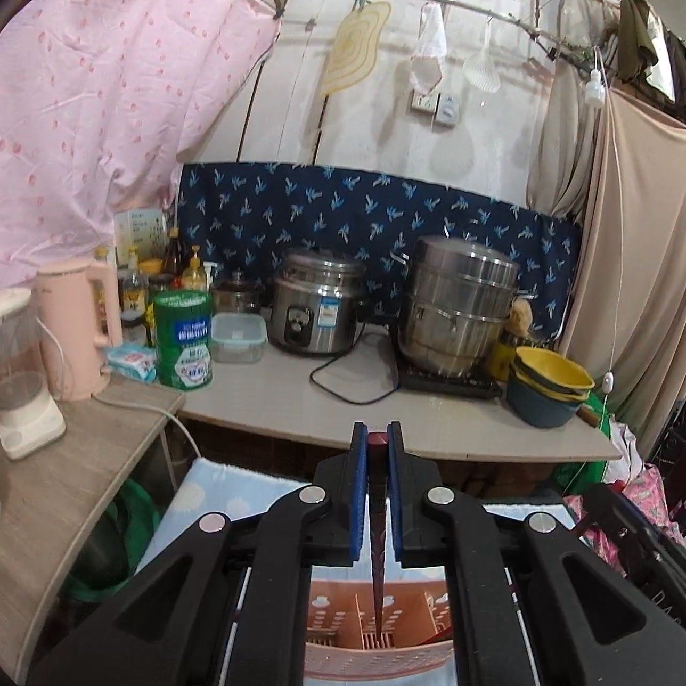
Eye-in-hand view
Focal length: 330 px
Q1. Which side of the image would the green can at (182, 313) move toward on its way to the steel pot at (318, 289), the left or the right?
A1. Right

Q2. Is the measured width of the steel pot at (318, 289) below 10 cm? Answer yes or no.
A2. No

Q3. is the green can at (182, 313) farther from the camera than the steel pot at (318, 289) or closer? one word please
A3. Closer

